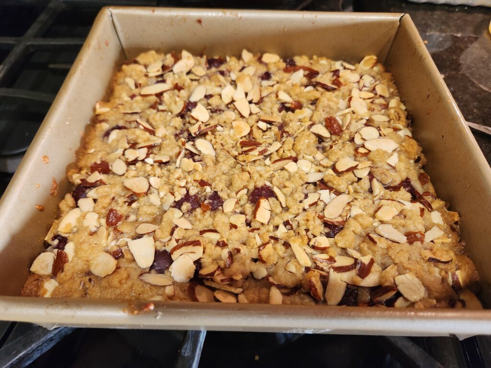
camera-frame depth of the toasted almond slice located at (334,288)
20.9 cm
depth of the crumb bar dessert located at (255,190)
24.2 cm
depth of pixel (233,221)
22.8 cm
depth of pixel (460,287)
21.3 cm
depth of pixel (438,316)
17.4 cm
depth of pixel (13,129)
28.7 cm
